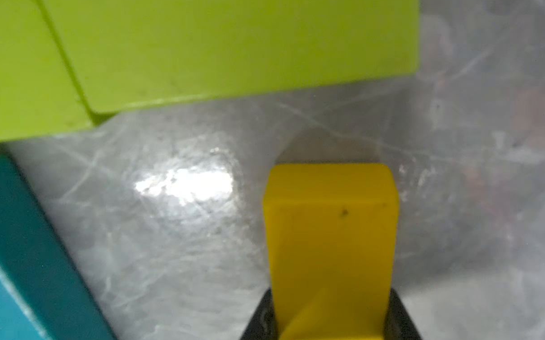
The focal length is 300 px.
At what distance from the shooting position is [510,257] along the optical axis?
0.087 m

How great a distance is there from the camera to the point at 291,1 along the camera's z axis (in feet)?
0.157

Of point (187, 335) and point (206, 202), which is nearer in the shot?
point (206, 202)

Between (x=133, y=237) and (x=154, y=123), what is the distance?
0.113ft

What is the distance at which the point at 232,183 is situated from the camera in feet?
0.269

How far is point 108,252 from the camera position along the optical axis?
0.097 metres

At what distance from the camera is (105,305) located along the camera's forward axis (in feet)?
0.355

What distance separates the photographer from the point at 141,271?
0.100m

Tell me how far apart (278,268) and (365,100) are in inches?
1.69

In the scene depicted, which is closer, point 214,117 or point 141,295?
point 214,117

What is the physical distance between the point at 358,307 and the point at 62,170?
8.1 centimetres

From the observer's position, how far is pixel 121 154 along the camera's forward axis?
3.17 inches

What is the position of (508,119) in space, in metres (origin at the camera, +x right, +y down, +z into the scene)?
(0.058, -0.012, 0.066)

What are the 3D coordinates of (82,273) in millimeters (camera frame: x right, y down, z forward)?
(-54, 27, 102)

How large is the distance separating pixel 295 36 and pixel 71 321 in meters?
0.097

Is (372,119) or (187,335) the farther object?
(187,335)

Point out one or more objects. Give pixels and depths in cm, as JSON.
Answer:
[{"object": "yellow block", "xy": [332, 235], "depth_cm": 6.9}]

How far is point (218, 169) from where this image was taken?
80mm
